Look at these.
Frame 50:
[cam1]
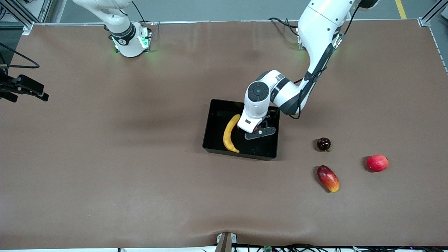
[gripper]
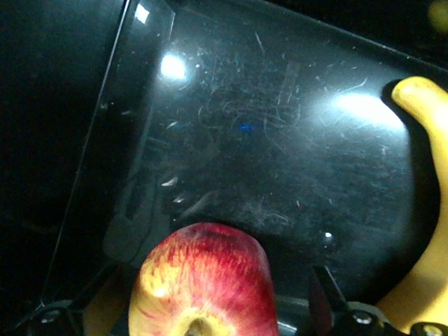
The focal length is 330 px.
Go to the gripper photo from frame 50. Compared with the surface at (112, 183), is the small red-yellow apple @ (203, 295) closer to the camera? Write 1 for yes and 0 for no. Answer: 1
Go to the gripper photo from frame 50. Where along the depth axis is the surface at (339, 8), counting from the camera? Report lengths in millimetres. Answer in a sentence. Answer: Its depth is about 147 mm.
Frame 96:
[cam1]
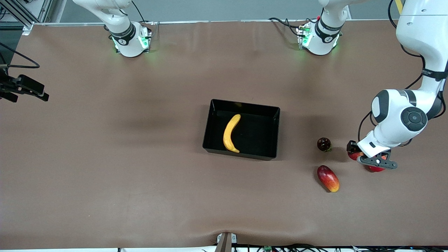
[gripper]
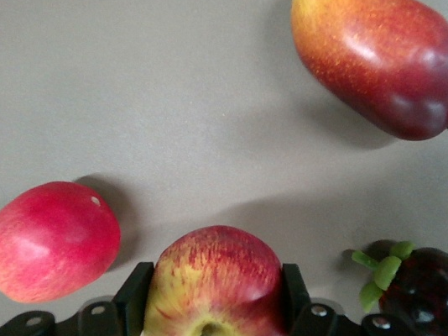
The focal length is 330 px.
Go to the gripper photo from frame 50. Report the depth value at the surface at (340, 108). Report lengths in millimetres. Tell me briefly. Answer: About 173 mm from the camera.
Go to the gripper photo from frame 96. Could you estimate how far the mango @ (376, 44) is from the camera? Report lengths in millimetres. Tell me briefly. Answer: Roughly 164 mm from the viewpoint.
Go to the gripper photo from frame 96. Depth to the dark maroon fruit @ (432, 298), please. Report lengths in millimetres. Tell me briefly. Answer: About 178 mm.
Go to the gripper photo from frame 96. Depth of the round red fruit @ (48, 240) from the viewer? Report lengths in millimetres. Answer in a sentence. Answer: The round red fruit @ (48, 240) sits about 188 mm away.
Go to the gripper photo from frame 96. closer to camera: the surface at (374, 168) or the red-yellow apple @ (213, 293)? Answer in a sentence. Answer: I'd say the red-yellow apple @ (213, 293).
